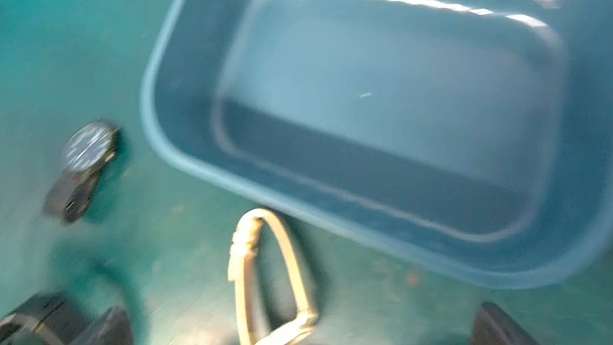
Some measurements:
> If the hand keeps moving straight where it points, how far until the fingertips are level with the storage box at (x=161, y=103) (cm)? No need to be exact.
16 centimeters
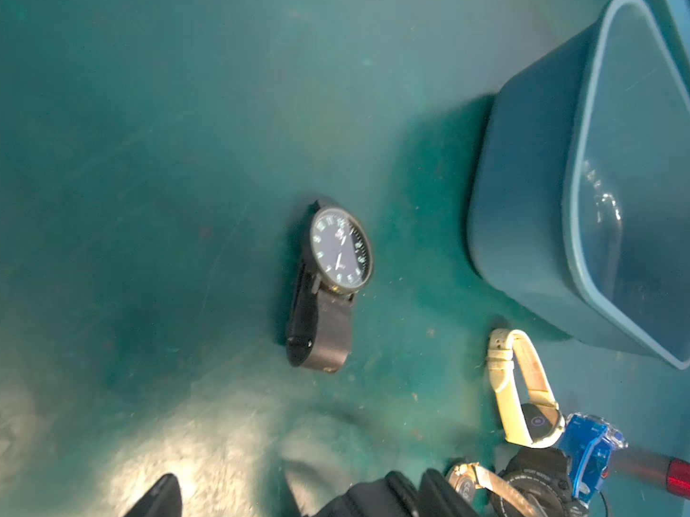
> If the hand keeps moving straight where it points, how far until the fingertips are level with the storage box at (x=540, y=187) (cm)? No need to be exact.
10 centimeters
